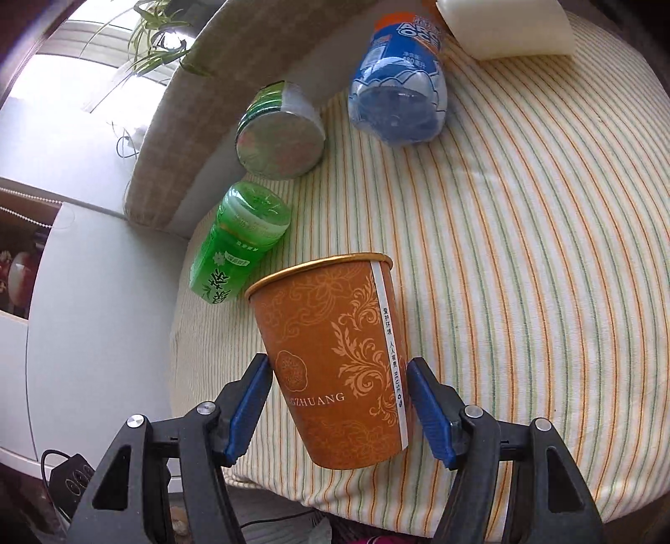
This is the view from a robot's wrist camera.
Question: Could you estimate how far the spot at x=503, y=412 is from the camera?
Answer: 0.092 m

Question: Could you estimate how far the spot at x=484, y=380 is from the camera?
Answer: 0.103 m

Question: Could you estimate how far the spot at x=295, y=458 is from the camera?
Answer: 0.170 m

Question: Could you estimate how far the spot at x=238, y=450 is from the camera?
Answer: 0.065 m

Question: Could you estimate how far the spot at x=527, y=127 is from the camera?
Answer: 0.102 m

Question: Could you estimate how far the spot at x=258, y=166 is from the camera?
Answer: 0.218 m

